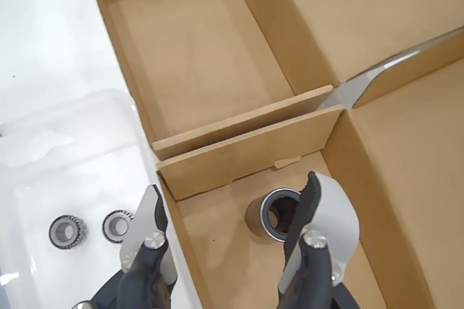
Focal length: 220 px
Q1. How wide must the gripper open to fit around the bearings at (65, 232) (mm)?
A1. 39 millimeters

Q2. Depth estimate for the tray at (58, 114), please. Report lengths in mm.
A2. 182 millimeters

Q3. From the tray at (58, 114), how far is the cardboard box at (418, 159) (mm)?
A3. 333 millimeters

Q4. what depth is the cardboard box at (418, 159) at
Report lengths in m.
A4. 0.197 meters

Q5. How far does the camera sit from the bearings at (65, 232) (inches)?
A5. 9.6 inches

